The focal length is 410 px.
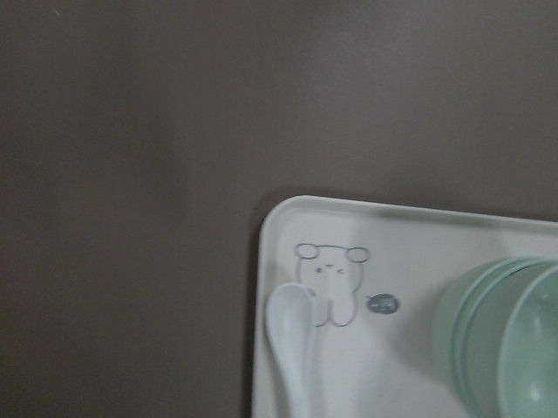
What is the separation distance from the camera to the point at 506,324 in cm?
24.5

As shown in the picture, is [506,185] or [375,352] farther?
[506,185]

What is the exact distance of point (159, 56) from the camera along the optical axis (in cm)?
28.5

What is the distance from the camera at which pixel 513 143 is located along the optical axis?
35.5 cm

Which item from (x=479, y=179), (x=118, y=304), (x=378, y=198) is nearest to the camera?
(x=118, y=304)

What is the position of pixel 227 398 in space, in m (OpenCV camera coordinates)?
(-0.038, 0.135, 0.293)

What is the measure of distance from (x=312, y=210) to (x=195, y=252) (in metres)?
0.092

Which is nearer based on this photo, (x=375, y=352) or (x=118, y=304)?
(x=118, y=304)

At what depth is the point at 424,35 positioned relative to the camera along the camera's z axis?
1.100 ft

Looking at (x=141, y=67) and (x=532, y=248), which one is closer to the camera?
(x=141, y=67)

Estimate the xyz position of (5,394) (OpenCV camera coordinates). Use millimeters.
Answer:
(-178, 119, 261)

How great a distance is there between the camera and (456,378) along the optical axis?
0.275 metres

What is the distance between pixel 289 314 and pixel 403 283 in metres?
0.101

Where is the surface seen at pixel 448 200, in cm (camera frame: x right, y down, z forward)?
(14.1, -0.9, 33.9)

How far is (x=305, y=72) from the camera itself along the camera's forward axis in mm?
311

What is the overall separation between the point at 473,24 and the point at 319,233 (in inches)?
8.93

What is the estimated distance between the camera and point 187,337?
0.287m

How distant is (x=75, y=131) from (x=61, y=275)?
9.7 centimetres

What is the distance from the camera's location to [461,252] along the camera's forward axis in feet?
1.116

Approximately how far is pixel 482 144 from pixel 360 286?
0.536 ft

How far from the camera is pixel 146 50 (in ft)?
0.930

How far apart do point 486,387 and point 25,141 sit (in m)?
0.333

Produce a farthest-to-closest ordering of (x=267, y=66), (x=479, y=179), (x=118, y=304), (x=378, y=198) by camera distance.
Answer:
(x=479, y=179) > (x=378, y=198) > (x=267, y=66) > (x=118, y=304)
